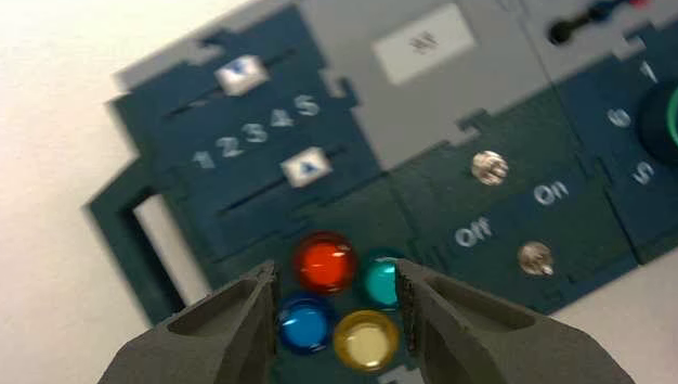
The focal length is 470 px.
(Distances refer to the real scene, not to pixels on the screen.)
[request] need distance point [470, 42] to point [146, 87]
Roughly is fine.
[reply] about 17 cm
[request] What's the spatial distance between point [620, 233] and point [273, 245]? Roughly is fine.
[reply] about 18 cm
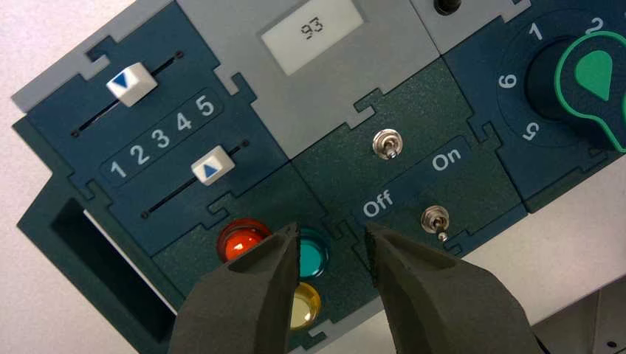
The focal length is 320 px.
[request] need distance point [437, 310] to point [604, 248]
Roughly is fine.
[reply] about 33 cm
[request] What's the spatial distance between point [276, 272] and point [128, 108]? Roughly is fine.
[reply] about 13 cm
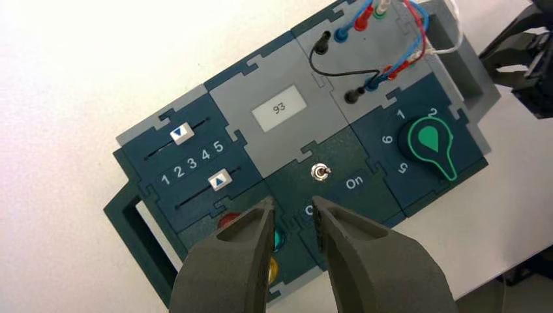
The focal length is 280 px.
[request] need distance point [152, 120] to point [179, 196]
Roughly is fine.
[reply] about 8 cm
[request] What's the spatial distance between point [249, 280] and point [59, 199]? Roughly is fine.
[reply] about 38 cm
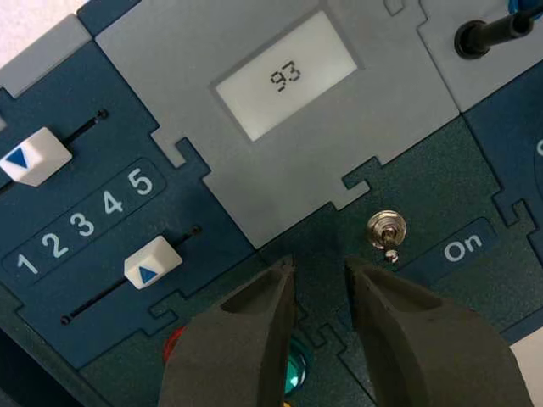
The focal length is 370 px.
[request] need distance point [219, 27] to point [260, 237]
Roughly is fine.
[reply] about 8 cm
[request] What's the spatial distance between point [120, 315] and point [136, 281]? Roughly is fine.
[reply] about 3 cm
